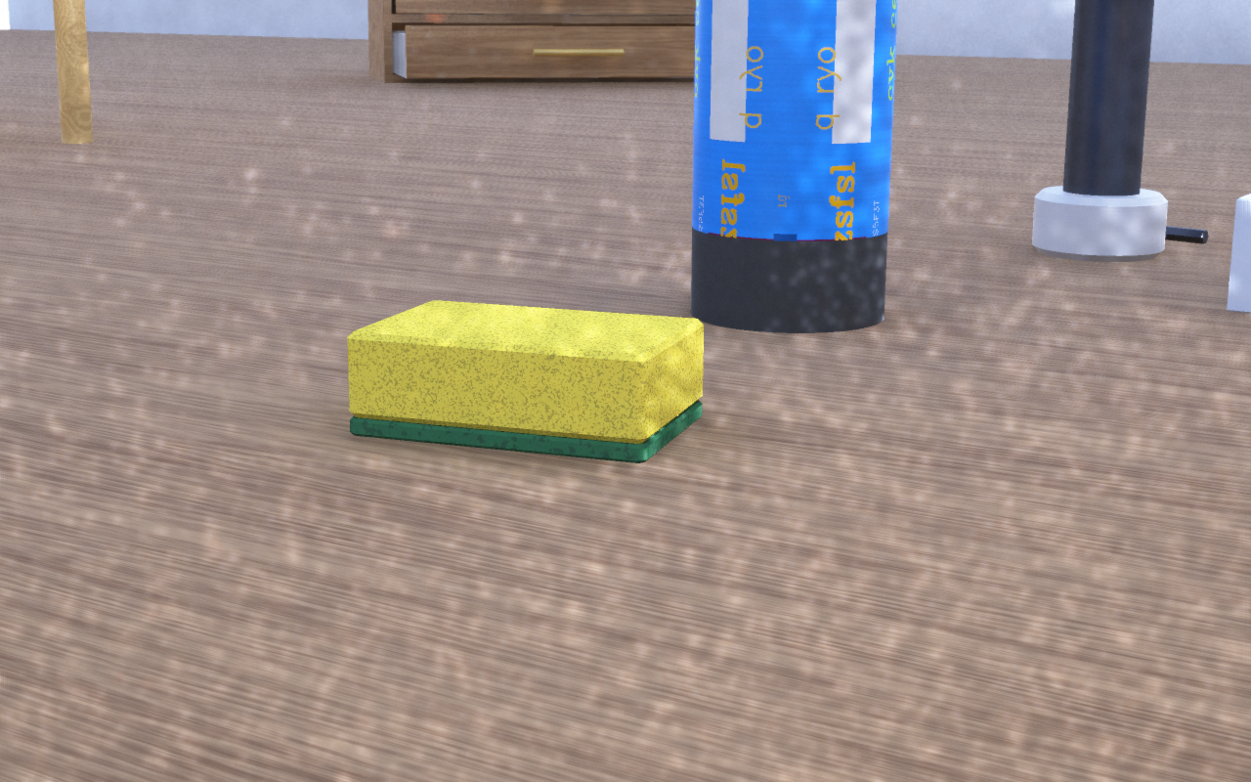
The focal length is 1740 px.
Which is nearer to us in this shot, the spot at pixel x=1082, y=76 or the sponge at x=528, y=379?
The sponge at x=528, y=379.
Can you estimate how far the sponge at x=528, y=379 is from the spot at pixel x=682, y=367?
5.6 cm.
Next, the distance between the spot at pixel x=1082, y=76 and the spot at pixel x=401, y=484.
57.7 cm.
